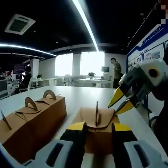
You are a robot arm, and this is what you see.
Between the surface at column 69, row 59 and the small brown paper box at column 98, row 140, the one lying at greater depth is the surface at column 69, row 59.
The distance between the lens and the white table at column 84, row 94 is sixty-three centimetres.
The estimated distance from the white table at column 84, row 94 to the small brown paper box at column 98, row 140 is fifty-three centimetres.
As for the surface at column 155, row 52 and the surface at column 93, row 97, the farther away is the surface at column 155, row 52.
